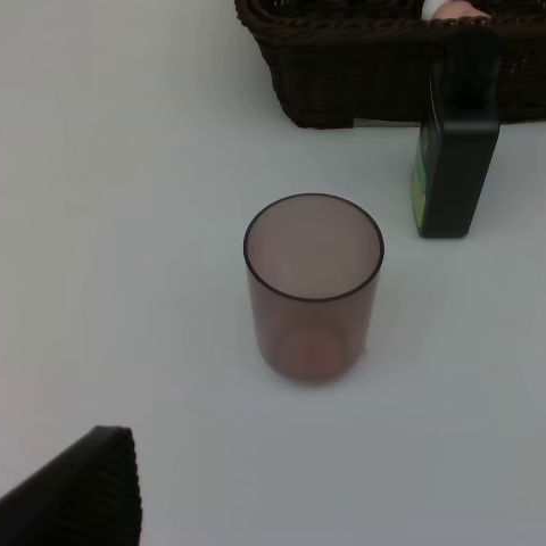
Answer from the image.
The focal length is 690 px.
In this image, the depth of the green bottle at pixel 457,158 is roughly 405 mm.
The dark basket at pixel 346,68 is located 397 mm from the end effector's fingertips.
The arm's lateral step to align the jaws with the cup at pixel 313,284 is 18 mm to the left.
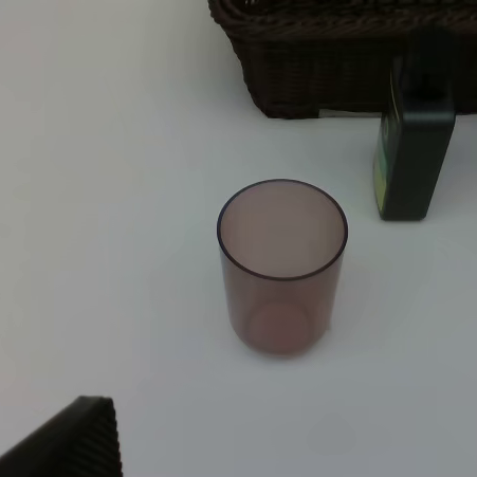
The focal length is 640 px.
In this image, the depth of the dark green bottle at pixel 417,148 is roughly 440 mm.
The purple-brown cup at pixel 281,265 is located 292 mm from the end effector's fingertips.
The arm's lateral step to align the jaws with the dark green bottle at pixel 417,148 is 74 mm to the right.
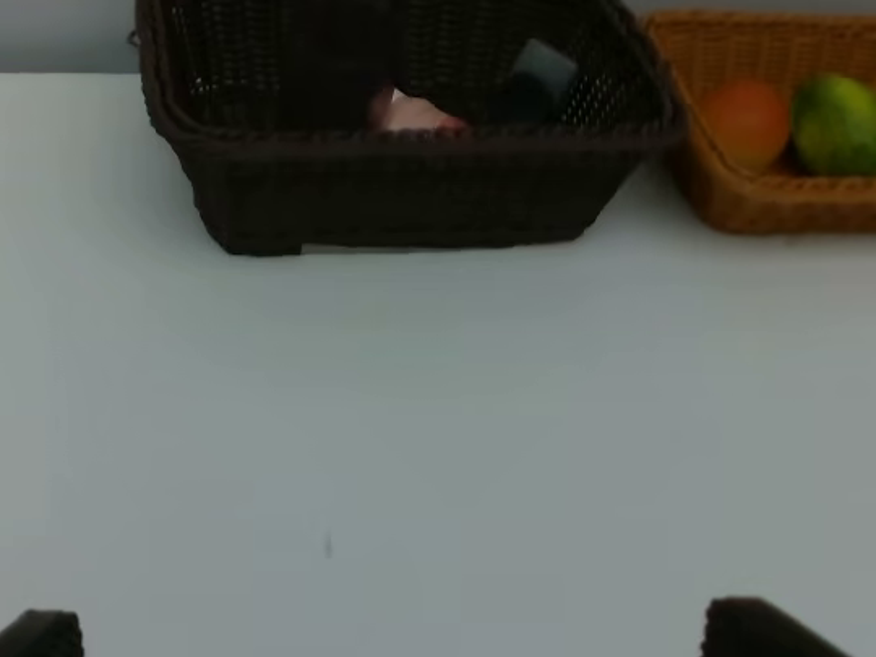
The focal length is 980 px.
In this image, the depth of the dark basket at pixel 406,185 is roughly 532 mm.
The arm's lateral step to align the jaws with the dark basket at pixel 406,185 is 21 mm to the right.
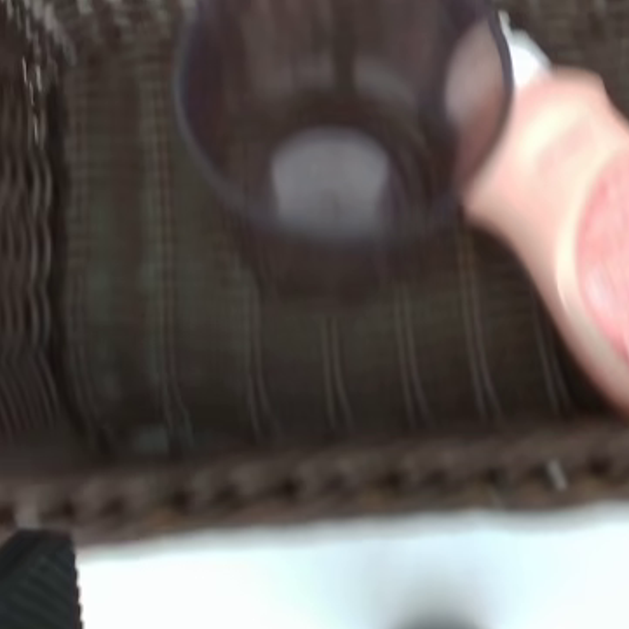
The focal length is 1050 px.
In this image, the depth of the pink white-capped bottle at pixel 624,244 is roughly 252 mm.
The arm's lateral step to align the jaws with the translucent purple-brown cup at pixel 337,100 is 13 mm to the left.
